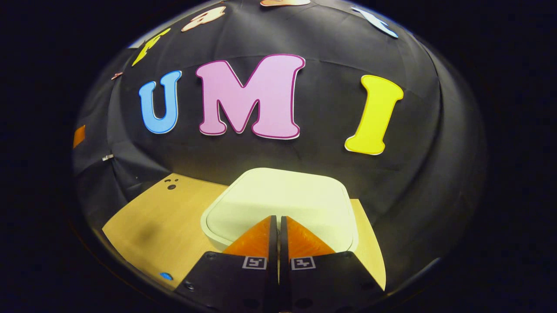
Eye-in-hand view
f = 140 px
Is the point at column 259, row 89 or the point at column 319, row 200 the nearer one?
=> the point at column 319, row 200
What's the camera depth reading for the point at column 312, row 97, in cm?
=> 33.9 cm
For this image, determine the depth of the point at column 206, row 99. (in cm)
=> 37.0 cm
So how far away from us is the point at column 245, row 200 in this picture, in cm?
=> 20.2 cm
